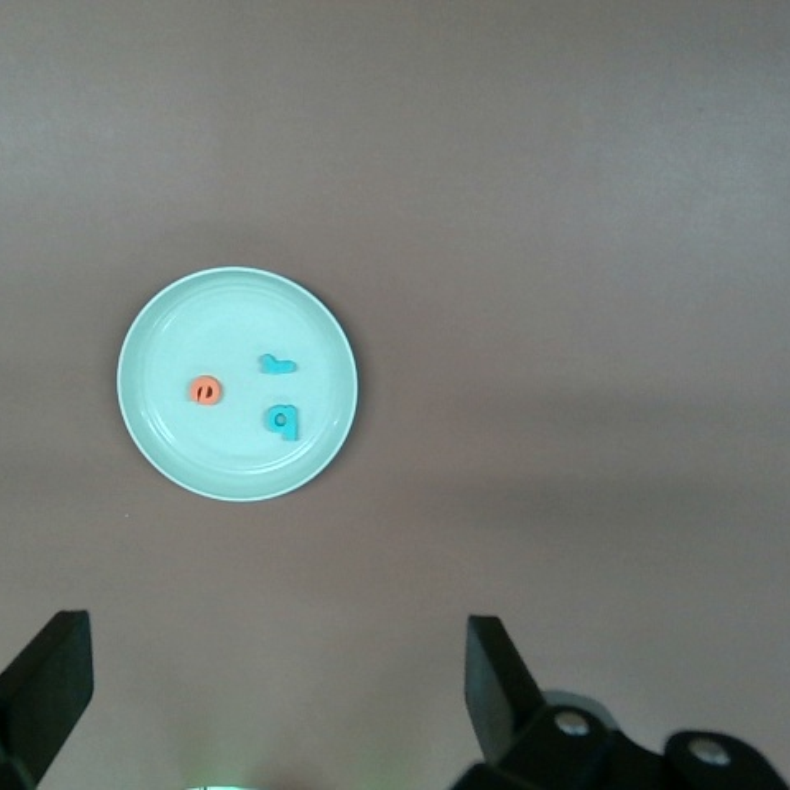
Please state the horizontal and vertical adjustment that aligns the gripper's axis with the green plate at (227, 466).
left 73 mm / down 47 mm

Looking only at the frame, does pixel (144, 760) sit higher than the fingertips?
no

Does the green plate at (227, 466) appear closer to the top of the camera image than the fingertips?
yes

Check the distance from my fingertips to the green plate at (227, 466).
405 mm

